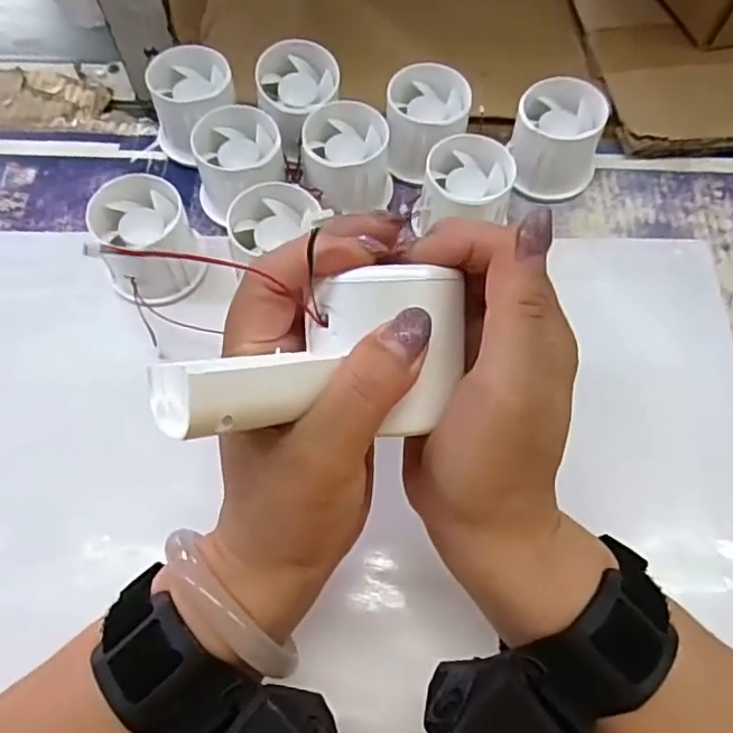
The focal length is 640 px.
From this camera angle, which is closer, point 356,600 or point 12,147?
point 356,600

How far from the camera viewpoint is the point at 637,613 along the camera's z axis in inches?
8.59

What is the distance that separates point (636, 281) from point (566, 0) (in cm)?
26.8

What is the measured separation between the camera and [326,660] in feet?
0.95

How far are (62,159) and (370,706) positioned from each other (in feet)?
1.24

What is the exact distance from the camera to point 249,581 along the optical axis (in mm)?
225

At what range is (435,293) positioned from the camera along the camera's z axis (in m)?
0.22

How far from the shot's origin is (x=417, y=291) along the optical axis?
22.2 centimetres

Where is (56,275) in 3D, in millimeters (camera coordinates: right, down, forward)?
(-180, -53, 371)

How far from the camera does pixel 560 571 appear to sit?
0.720 feet

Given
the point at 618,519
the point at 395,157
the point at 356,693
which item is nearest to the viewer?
the point at 356,693

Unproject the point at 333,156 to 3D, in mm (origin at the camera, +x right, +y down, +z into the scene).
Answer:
(-20, -126, 383)

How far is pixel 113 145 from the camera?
1.400ft

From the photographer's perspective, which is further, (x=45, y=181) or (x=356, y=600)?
(x=45, y=181)

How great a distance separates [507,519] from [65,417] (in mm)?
251

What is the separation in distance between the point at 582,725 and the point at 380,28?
48.1cm

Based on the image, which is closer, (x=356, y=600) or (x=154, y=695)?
(x=154, y=695)

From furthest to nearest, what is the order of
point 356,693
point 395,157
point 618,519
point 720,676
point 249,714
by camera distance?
point 395,157, point 618,519, point 356,693, point 720,676, point 249,714

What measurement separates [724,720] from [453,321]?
17.5 centimetres

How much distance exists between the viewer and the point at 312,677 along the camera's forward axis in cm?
28.6

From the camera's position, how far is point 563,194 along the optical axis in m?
0.41

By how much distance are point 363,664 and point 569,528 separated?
124mm

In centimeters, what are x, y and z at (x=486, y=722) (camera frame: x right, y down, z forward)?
(3.9, 11.5, 20.6)
